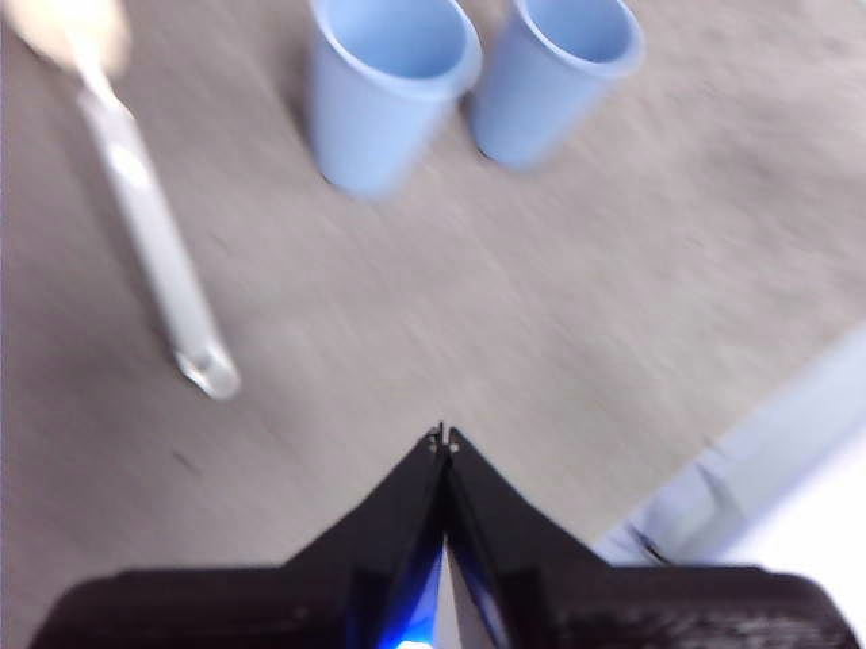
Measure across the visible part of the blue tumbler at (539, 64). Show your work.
Physical span ≈ 7.1 cm
Opposite edges: (504, 28), (587, 112)
Apparent span = √((587 - 504)² + (112 - 28)²) = 118 px
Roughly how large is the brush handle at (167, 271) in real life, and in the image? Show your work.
Physical span ≈ 18.1 cm
Opposite edges: (95, 93), (219, 397)
Apparent span = √((219 - 95)² + (397 - 93)²) = 328 px
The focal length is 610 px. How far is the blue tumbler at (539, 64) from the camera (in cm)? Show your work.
Distance = focal length · physical span / apparent span = 610 · 7.1 / 118 = 36.7 cm
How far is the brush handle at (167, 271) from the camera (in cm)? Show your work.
Distance = focal length · physical span / apparent span = 610 · 18.1 / 328 = 33.7 cm
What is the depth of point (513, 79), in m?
0.37
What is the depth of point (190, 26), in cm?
40.1
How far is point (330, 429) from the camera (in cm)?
32.8
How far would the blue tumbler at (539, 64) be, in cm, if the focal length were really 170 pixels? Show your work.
Distance = focal length · physical span / apparent span = 170 · 7.1 / 118 = 10.2 cm
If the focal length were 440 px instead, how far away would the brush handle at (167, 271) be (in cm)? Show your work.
Distance = focal length · physical span / apparent span = 440 · 18.1 / 328 = 24.3 cm
